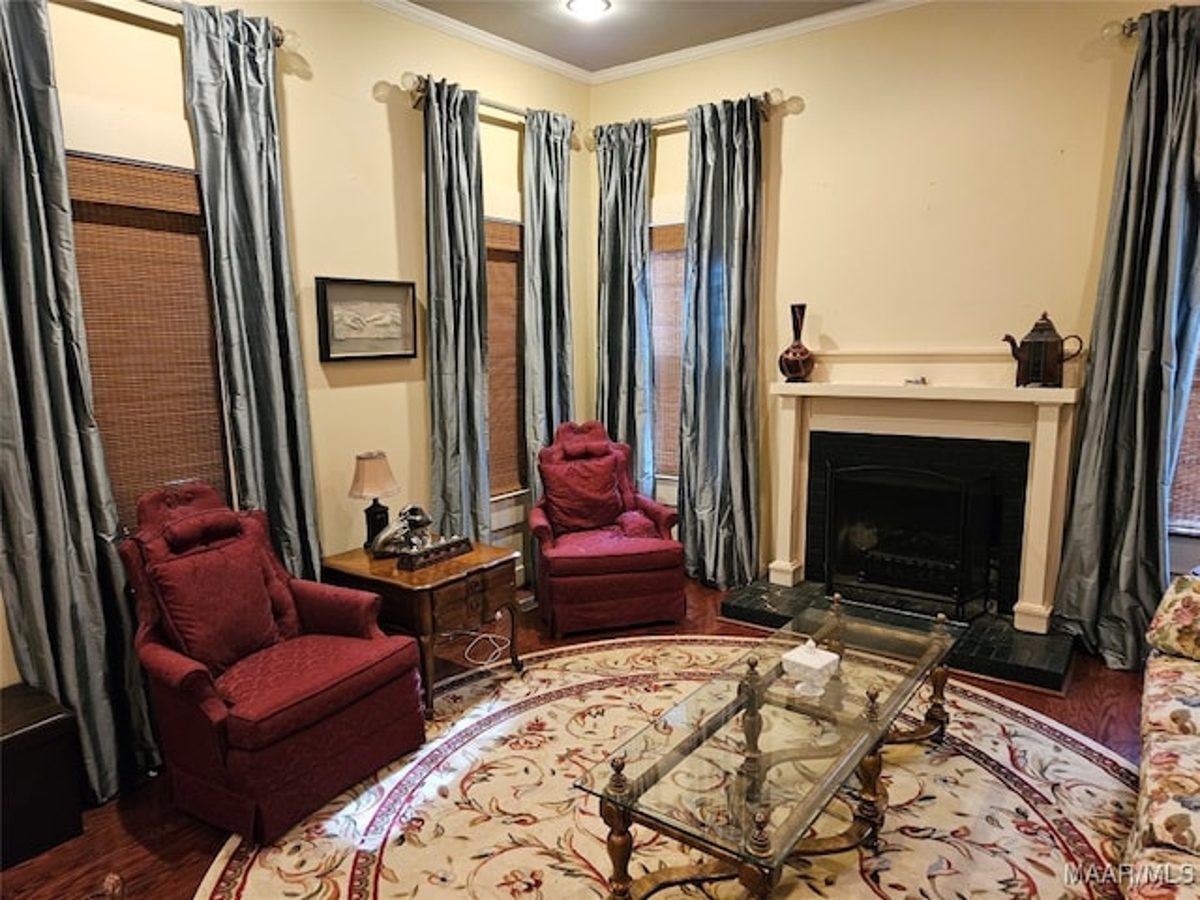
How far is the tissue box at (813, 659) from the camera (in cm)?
256.8
